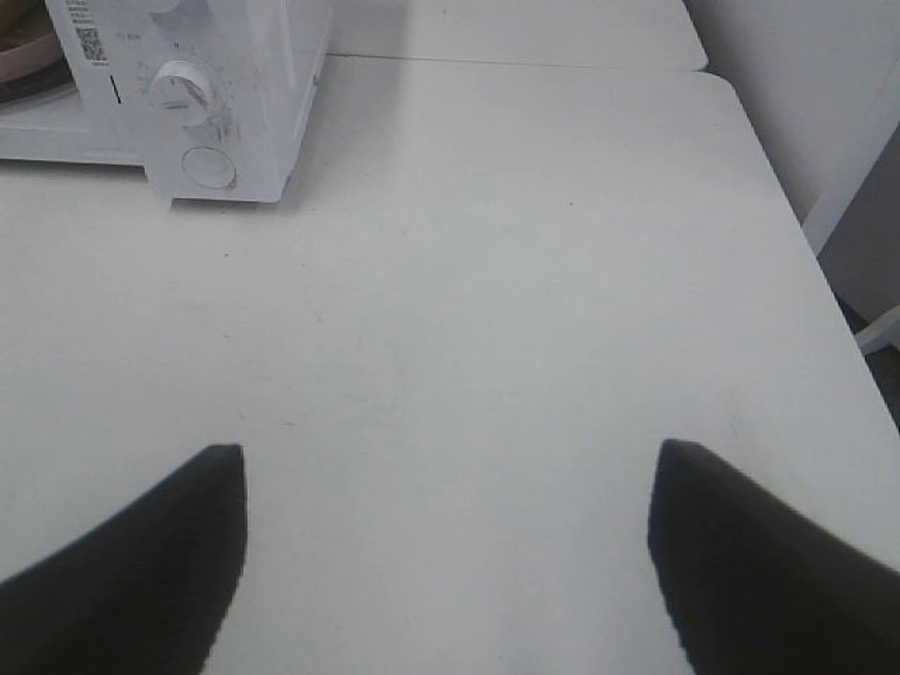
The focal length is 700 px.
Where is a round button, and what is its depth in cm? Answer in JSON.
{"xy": [211, 169], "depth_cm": 49.9}
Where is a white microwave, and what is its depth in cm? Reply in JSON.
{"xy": [186, 90], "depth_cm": 43.3}
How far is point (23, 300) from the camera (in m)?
0.472
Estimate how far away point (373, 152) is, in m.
0.596
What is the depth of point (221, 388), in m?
0.431
